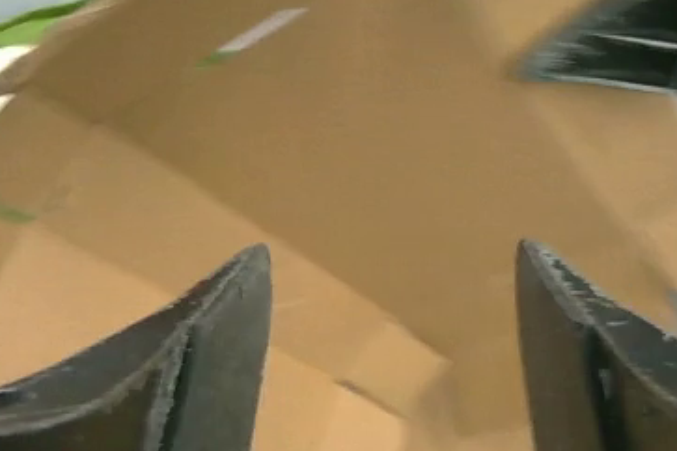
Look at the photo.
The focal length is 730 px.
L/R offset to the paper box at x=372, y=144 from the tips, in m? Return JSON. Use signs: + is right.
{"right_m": -0.011}
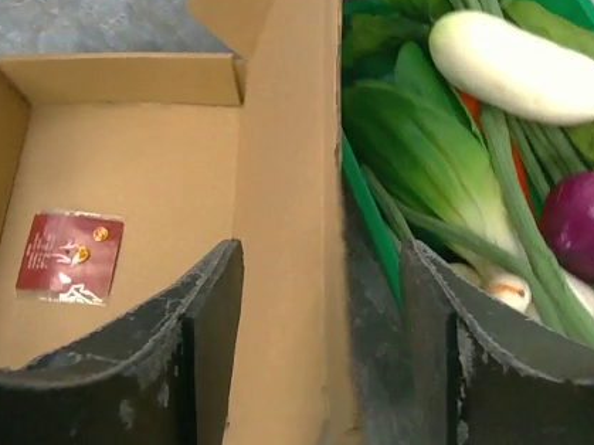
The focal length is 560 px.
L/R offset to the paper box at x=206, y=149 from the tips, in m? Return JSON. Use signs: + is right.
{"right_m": -0.091}
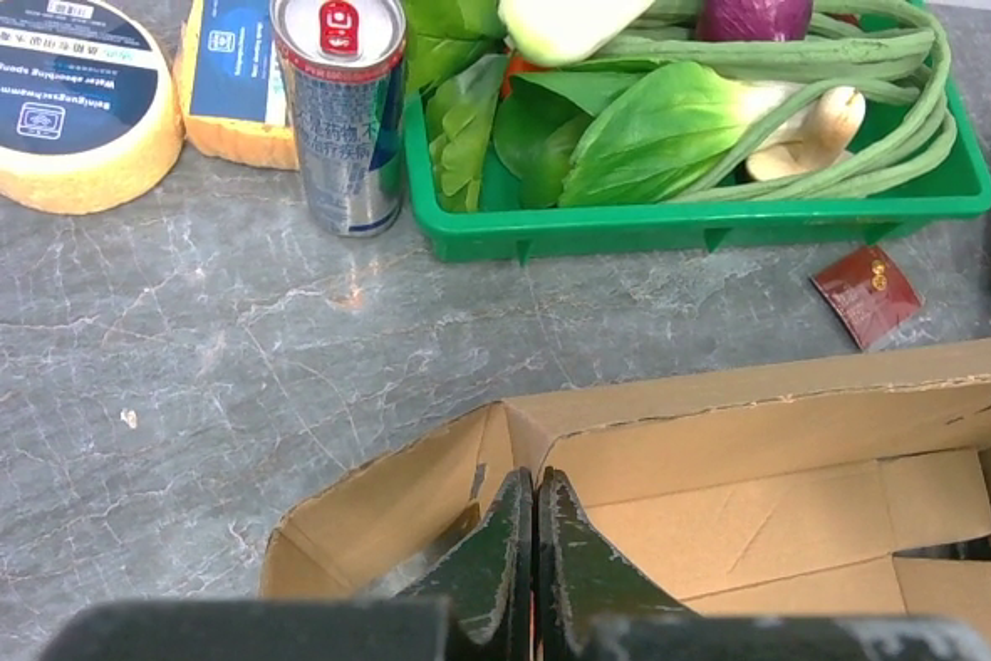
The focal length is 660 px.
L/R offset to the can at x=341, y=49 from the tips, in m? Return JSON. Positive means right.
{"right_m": -0.078}
